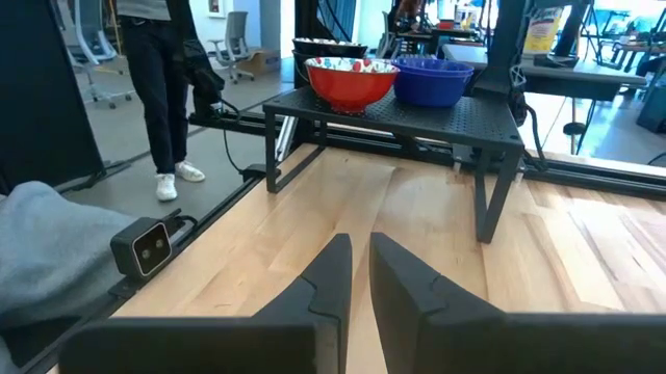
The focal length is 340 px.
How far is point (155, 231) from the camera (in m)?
0.343
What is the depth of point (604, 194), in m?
0.570
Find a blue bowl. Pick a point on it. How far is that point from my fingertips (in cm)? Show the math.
Where the fingertips would meet: at (362, 247), depth ≈ 10.9 cm
Blue bowl: at (421, 89), depth ≈ 46.7 cm
Forward = object depth - fingertip depth = 46.7 - 10.9 = 35.8 cm
Right of the fingertips ≈ 11.7 cm
Down from the fingertips ≈ -15.6 cm
Distance = sqrt(forward^2 + right^2 + down^2) = sqrt(35.8^2 + 11.7^2 + (-15.6)^2) = 40.8 cm
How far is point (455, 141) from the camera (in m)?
0.388
